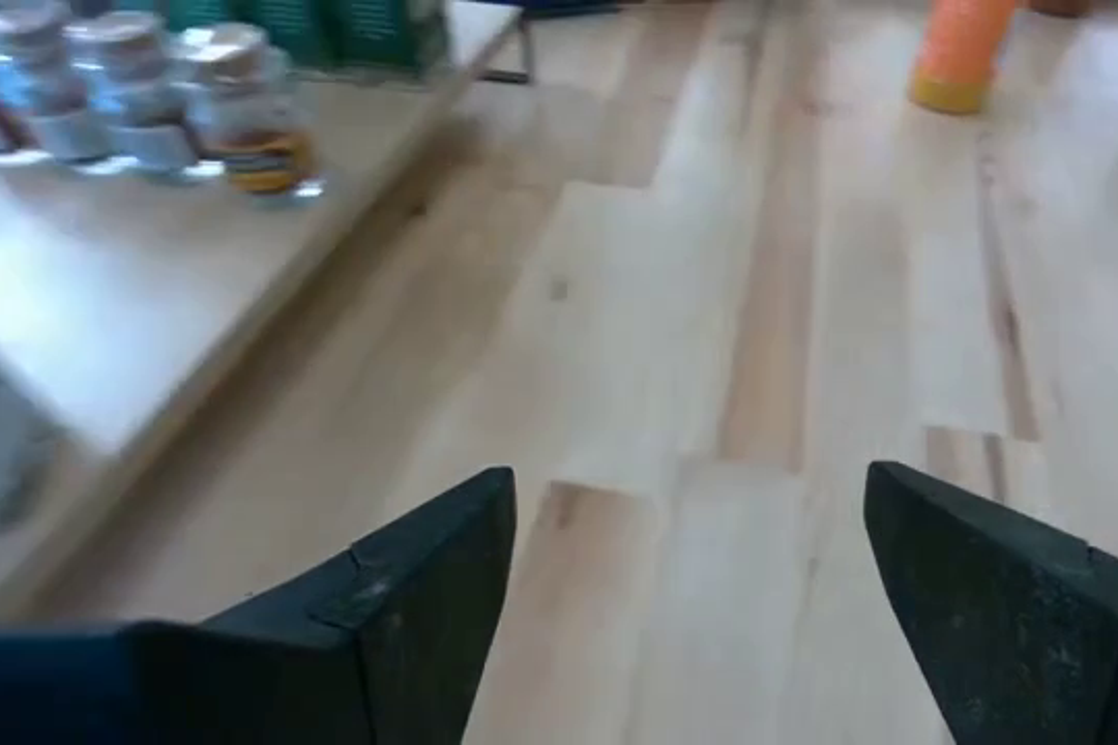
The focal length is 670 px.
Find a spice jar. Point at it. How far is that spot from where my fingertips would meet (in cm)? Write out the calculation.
Where the fingertips would meet: pixel (683, 496), depth: about 11.0 cm
Spice jar: pixel (247, 116), depth: about 24.7 cm
Ahead = object depth - fingertip depth = 24.7 - 11.0 = 13.7 cm
Right of the fingertips: about -14.9 cm
Down from the fingertips: about -11.6 cm
Distance = sqrt(ahead^2 + right^2 + down^2) = sqrt(13.7^2 + (-14.9)^2 + (-11.6)^2) = 23.3 cm
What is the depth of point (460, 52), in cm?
36.1
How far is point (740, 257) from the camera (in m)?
0.32
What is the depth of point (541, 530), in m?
0.23
